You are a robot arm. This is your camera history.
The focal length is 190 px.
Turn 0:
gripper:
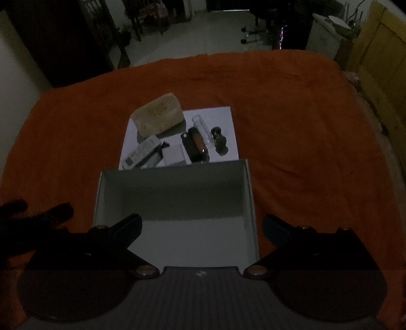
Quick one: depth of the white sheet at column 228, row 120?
It's about 0.574 meters away.
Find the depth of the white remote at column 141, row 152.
The camera is 0.541 meters from the white remote at column 141, row 152.
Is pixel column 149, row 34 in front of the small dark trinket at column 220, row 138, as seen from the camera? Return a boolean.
False
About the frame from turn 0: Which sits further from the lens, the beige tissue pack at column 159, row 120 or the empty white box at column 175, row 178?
The beige tissue pack is further.
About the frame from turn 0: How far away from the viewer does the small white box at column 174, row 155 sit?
About 0.508 meters from the camera.
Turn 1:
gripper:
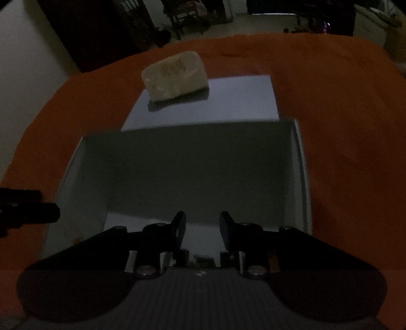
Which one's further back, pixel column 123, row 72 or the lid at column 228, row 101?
pixel column 123, row 72
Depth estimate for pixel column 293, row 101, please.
It's roughly 0.385 meters from the lens.
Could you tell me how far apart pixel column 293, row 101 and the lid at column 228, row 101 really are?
Straight line: 0.154 meters.
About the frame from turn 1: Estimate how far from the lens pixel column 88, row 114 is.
Somewhere near 0.572 meters.
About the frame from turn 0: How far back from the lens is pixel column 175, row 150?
Roughly 0.515 meters.
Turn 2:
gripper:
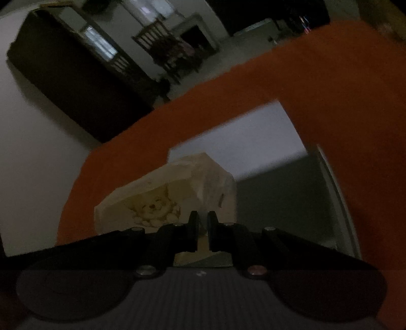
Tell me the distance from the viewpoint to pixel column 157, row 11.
2.133 meters or so.
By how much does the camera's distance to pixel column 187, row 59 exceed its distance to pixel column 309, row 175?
Something like 2.020 meters.
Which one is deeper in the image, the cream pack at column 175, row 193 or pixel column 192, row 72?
It would be pixel column 192, row 72.
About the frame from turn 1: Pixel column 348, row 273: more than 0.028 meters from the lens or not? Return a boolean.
True
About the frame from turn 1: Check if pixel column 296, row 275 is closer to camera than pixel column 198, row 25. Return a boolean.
True
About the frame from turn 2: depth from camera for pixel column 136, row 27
Around 2.231 meters.
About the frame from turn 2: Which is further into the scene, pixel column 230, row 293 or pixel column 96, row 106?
Pixel column 96, row 106 is further away.
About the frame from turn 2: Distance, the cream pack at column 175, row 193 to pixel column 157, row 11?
Around 3.319 meters, point to point.
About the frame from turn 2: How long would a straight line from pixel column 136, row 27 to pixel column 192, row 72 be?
I'd say 1.347 meters.
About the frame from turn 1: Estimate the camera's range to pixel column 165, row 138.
Approximately 0.270 meters.
